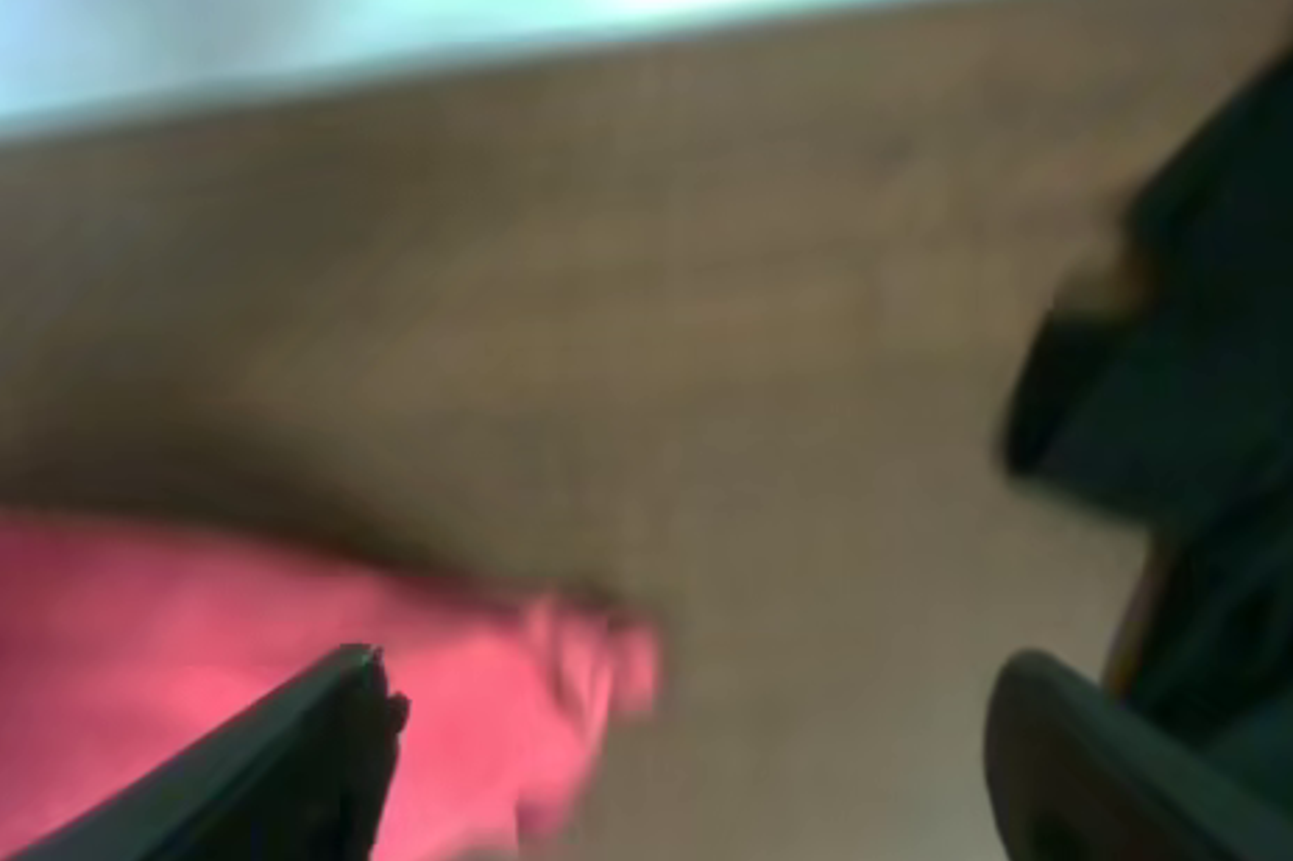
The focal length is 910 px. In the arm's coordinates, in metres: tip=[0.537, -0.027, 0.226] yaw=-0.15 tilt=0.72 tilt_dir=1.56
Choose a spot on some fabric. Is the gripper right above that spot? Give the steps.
Fabric: at (37, 645)
Spot straight below the gripper: (767, 644)
Error right in the image ~ -0.207 m
Error up in the image ~ -0.002 m
Image right, in the arm's axes = (cos(yaw), sin(yaw)) = (cos(-0.15), sin(-0.15)) = (0.989, -0.149)
Image up, in the arm's axes = (-sin(yaw), cos(yaw)) = (0.149, 0.989)
Move = error right * image right + error up * image up = -0.207 * (0.989, -0.149) + (-0.002) * (0.149, 0.989) = (-0.205, 0.029) m
New position = tip + move = (0.537, -0.027) + (-0.205, 0.029) = (0.332, 0.002) m
Distance to move = sqrt((-0.205)**2 + 0.029**2) = 0.207 m
Lined up (within 0.02 m)? 0.207 >= 0.02, so no
